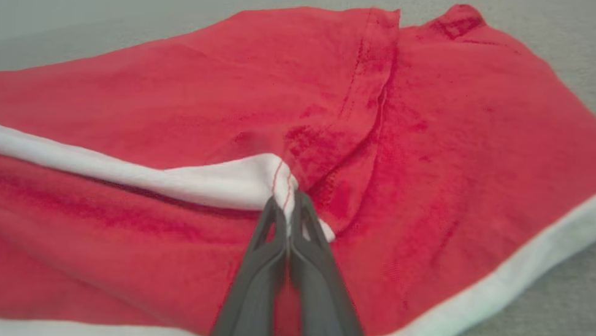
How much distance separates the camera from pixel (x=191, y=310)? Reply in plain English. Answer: The distance from the camera to pixel (x=191, y=310) is 8.6 cm.
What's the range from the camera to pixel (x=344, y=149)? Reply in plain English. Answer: Pixel (x=344, y=149) lies at roughly 11.5 cm from the camera.
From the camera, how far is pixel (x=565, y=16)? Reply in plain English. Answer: Pixel (x=565, y=16) has a depth from the camera of 21.3 cm.
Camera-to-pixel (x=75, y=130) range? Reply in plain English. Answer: Pixel (x=75, y=130) sits 13.6 cm from the camera.
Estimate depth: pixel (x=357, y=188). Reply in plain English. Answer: From where the picture was taken, pixel (x=357, y=188) is about 10.6 cm away.
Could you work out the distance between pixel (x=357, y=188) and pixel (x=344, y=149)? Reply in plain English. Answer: The real-world distance between pixel (x=357, y=188) and pixel (x=344, y=149) is approximately 1.7 cm.
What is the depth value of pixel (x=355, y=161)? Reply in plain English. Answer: The range from the camera to pixel (x=355, y=161) is 11.5 cm.
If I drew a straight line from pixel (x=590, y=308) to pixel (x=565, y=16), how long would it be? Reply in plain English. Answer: A string stretched from pixel (x=590, y=308) to pixel (x=565, y=16) would measure 21.9 cm.
